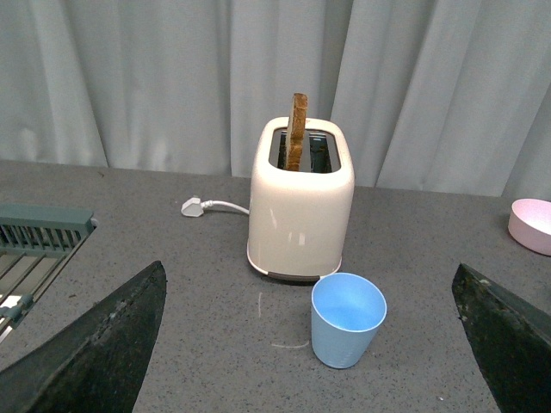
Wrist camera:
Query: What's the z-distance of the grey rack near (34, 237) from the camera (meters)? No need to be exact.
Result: 0.60 meters.
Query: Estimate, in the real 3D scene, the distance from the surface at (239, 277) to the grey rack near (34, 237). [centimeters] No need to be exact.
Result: 39 centimeters.
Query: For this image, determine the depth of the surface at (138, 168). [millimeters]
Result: 752 millimeters.
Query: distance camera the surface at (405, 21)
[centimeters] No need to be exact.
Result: 56 centimeters.
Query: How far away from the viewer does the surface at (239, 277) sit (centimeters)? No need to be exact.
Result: 49 centimeters.
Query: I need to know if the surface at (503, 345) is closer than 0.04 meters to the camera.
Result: No.
